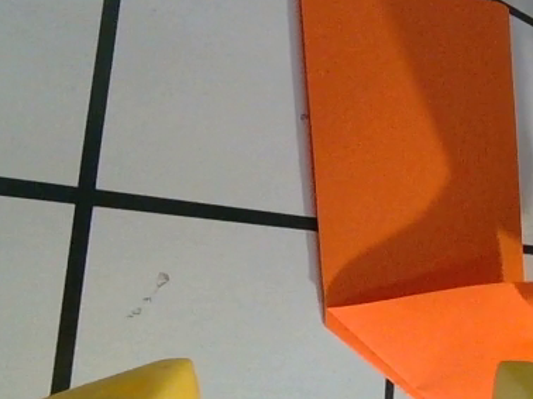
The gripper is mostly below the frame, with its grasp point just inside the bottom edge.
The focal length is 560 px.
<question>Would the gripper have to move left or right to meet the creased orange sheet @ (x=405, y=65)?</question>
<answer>Right</answer>
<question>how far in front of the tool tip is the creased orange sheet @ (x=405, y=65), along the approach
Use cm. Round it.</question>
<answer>12 centimeters</answer>
